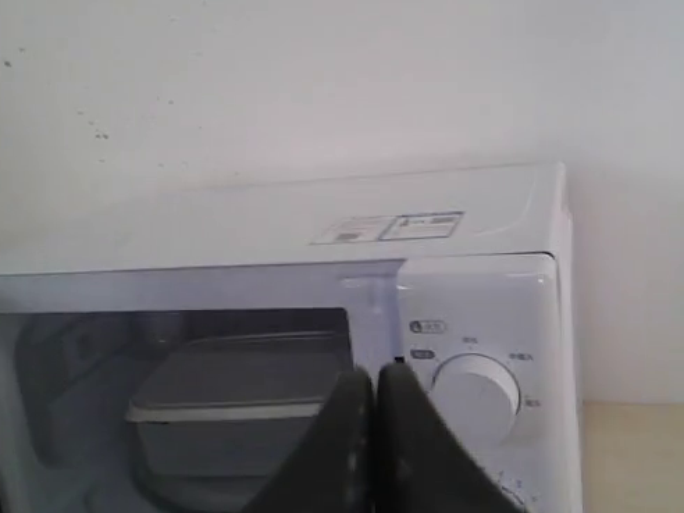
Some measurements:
1. 90cm — is the spot at [369, 351] closer than that to the camera?
yep
2. Determine the distance from the spot at [309, 189] to the spot at [330, 363]. (in centimetres)
17.1cm
3. Now find how far the spot at [36, 129] is from the spot at [106, 238]. (in centimetres)
33.8cm
4. Which is further off, the spot at [36, 129] or the spot at [106, 238]?
the spot at [36, 129]
5. What's the 3D distance the spot at [120, 499] to the spot at [221, 212]? (in centimetres)
24.9cm
6. What's the z-distance of the spot at [309, 189] from the camera? (in centimetres)
66.6cm
